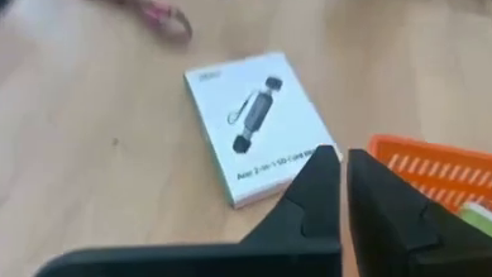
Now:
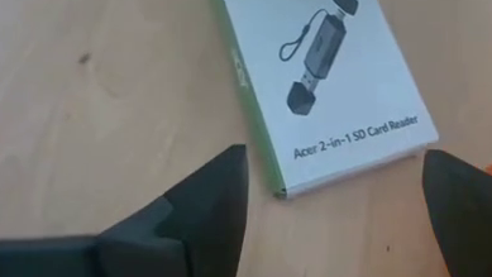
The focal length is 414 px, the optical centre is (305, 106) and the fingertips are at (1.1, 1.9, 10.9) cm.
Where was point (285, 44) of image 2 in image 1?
[231, 114]
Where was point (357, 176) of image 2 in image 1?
[281, 186]
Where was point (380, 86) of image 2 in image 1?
[297, 130]
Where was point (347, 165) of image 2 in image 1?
[273, 180]
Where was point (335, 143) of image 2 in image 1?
[264, 168]
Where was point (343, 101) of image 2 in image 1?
[270, 142]
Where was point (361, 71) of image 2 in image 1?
[283, 123]
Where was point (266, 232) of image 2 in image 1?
[227, 231]
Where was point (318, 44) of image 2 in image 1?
[253, 111]
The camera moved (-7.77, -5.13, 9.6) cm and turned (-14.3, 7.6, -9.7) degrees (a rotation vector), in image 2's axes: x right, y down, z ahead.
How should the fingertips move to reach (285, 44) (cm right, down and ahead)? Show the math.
Match in image 1: (231, 114)
Lens distortion: small
With the camera's turn undone = (231, 114) rotated by (14.3, -7.6, 9.7) degrees = (178, -11)
Parallax in x = 178 - 285 = -107 px
Pixels from centre = 178 - 305 = -127 px
Depth = (focal length * move right - pixels from centre * move ahead) / parallax = (414 * (-7.77) - (-127) * 9.6) / (-107) = (-3216.78 - (-1219.2)) / (-107) = -1997.58 / (-107) = 18.7 cm
Right of the camera = (x - centre x) * depth / focal length = (285 - 305) * 18.7 / 414 = -0.9 cm
Down from the camera = (y - centre y) * depth / focal length = (44 - 106) * 18.7 / 414 = -2.8 cm
From the fingertips = (right, down, depth) - fingertips = (-0.9, -2.8, 18.7) - (1.1, 1.9, 10.9) = (-2.0, -4.7, 7.8) cm
Between the fingers? no
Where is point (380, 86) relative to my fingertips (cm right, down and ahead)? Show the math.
Match in image 1: (297, 130)
Lens distortion: small
With the camera's turn undone = (297, 130) rotated by (14.3, -7.6, 9.7) degrees = (246, 19)
Parallax in x = 246 - 380 = -134 px
Pixels from centre = 246 - 305 = -59 px
Depth = (focal length * move right - pixels from centre * move ahead) / parallax = (414 * (-7.77) - (-59) * 9.6) / (-134) = (-3216.78 - (-566.4)) / (-134) = -2650.38 / (-134) = 19.8 cm
Right of the camera = (x - centre x) * depth / focal length = (380 - 305) * 19.8 / 414 = 3.6 cm
Down from the camera = (y - centre y) * depth / focal length = (86 - 106) * 19.8 / 414 = -1.0 cm
From the fingertips = (right, down, depth) - fingertips = (3.6, -1.0, 19.8) - (1.1, 1.9, 10.9) = (2.5, -2.9, 8.9) cm
Between the fingers? no
